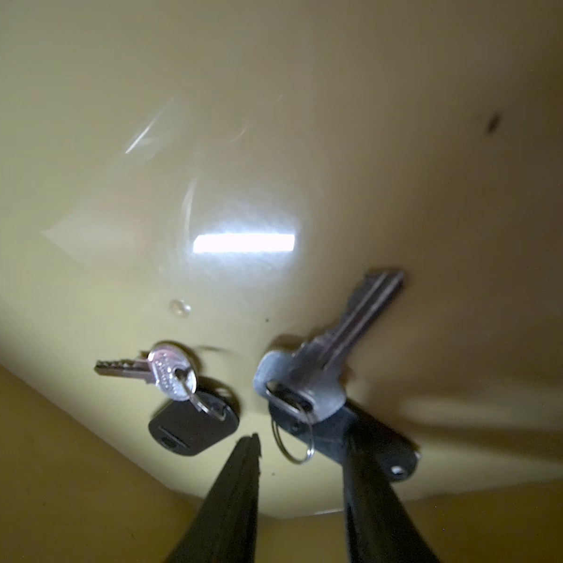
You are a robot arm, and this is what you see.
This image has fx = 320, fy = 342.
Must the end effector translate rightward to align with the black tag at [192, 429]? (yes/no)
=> no
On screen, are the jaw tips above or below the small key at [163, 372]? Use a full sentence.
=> In the image, the jaw tips are below the small key at [163, 372].
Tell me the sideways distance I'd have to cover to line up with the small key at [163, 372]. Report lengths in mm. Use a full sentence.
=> I need to move sideways to line up with the small key at [163, 372], and the move is 43 mm to the left.
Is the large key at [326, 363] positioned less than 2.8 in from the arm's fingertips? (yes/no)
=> yes
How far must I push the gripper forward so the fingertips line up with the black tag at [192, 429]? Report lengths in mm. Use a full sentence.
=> Along where the gripper points, the separation between its tips and the black tag at [192, 429] is 17 mm.
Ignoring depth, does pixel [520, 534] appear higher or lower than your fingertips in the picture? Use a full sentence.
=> Pixel [520, 534] is lower in the picture.
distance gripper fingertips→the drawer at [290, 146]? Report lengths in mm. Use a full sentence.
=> The gap between the jaw tips and the drawer at [290, 146] is about 81 mm.
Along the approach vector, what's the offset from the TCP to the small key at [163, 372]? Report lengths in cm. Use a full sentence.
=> Only counting the approach direction, the small key at [163, 372] is forward of the fingertip plane by 1.5 cm.
